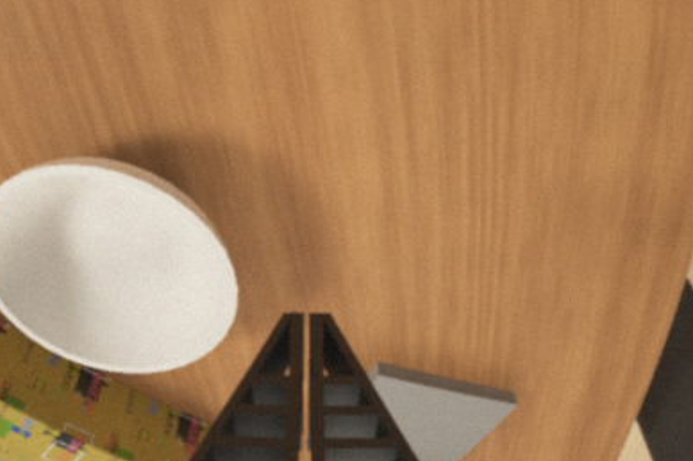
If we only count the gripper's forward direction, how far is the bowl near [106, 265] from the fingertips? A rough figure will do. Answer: Approximately 0.07 metres.
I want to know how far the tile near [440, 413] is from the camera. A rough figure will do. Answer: Approximately 0.26 metres.
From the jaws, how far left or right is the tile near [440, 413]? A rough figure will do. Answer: Right by 0.06 metres.
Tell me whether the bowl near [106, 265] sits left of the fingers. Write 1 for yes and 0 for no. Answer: 1
